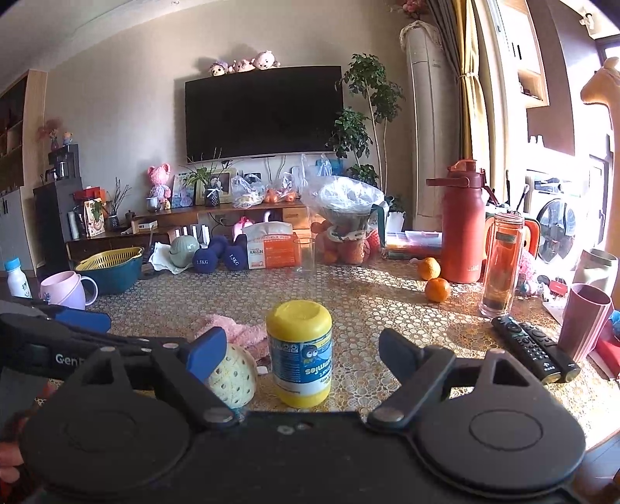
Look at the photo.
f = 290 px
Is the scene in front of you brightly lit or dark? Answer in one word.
Bright
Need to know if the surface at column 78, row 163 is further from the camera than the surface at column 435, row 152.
Yes
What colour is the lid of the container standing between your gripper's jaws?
The lid is yellow.
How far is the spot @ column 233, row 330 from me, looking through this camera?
1.2 ft
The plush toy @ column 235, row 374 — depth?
0.9 ft
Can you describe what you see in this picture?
A black gripper faces a cluttered patterned table holding a small tub, fruit, bottles, cups and remote controls, with a wall-mounted television and a leafy plant in the living room behind it.
